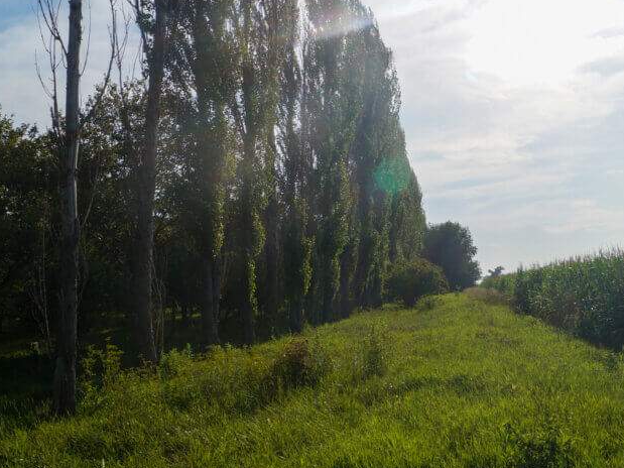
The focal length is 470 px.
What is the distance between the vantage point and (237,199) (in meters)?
15.2

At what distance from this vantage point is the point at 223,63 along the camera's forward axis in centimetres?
1361

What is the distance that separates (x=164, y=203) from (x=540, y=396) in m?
11.7

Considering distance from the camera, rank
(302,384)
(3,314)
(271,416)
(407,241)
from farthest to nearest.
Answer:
1. (407,241)
2. (3,314)
3. (302,384)
4. (271,416)

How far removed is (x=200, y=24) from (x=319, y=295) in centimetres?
1427

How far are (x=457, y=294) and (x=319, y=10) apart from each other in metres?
22.2

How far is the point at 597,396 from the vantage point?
595 centimetres

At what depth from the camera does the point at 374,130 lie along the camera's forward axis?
25.3 meters

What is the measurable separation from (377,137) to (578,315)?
1500 centimetres

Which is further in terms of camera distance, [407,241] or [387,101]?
[407,241]

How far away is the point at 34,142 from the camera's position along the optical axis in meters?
17.4

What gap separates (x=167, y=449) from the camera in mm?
5897

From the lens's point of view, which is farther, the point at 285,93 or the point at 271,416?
the point at 285,93

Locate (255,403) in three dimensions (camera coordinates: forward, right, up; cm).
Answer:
(741, -81, -255)

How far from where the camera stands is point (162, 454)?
576 centimetres

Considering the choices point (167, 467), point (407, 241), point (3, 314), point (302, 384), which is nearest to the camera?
point (167, 467)

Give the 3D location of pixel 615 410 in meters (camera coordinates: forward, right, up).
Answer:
(5.33, 3.60, -2.09)

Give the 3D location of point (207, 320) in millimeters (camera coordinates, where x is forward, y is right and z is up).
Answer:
(14965, -3115, -2589)

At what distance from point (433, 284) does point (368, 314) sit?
7.83 metres

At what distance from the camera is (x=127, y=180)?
1504 centimetres

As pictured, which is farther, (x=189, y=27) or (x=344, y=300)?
(x=344, y=300)

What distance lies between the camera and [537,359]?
8.38 meters

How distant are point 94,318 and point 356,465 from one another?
19407 mm
